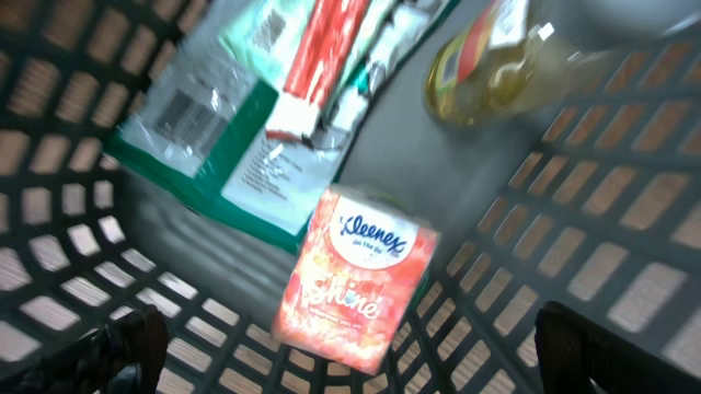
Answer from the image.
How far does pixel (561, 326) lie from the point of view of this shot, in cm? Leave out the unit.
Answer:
8.2
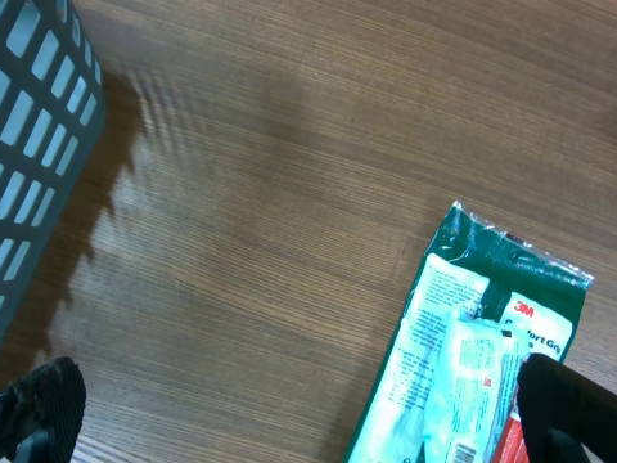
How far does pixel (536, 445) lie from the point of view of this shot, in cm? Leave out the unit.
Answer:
8.5
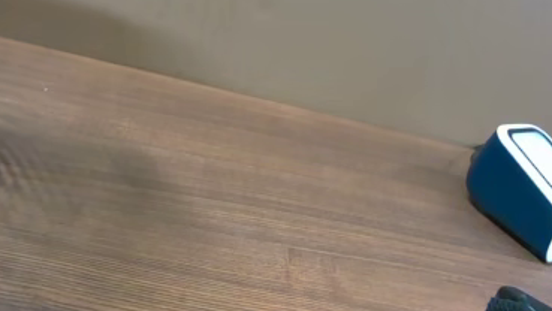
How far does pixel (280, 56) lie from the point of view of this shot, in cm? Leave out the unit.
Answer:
60.9
